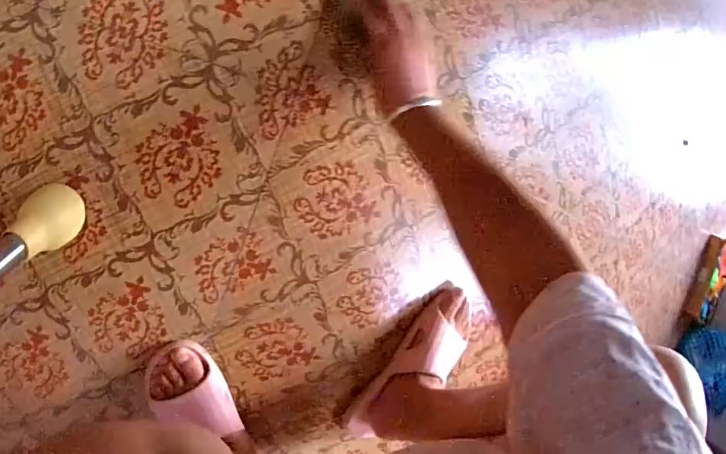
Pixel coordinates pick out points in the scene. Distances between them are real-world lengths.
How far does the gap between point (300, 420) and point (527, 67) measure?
60.0cm

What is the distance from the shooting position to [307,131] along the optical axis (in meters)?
0.516

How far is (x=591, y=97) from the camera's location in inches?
28.31

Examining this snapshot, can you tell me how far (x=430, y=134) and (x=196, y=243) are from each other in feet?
0.903

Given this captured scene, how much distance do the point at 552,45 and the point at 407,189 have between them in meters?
0.336

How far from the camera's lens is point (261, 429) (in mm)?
608

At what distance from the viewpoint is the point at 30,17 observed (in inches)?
13.97

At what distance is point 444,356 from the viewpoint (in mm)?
638

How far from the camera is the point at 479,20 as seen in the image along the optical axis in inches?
22.73

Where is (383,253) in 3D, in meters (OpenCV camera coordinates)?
(0.026, 0.034, 0.602)

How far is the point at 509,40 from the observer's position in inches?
24.00

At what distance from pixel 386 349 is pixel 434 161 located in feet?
1.050

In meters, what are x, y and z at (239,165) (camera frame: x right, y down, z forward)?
(-0.133, -0.067, 0.494)

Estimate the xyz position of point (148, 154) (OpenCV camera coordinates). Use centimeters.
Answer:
(-22.1, -7.4, 44.7)

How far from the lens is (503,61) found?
61.0cm

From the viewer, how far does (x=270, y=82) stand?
0.483 metres
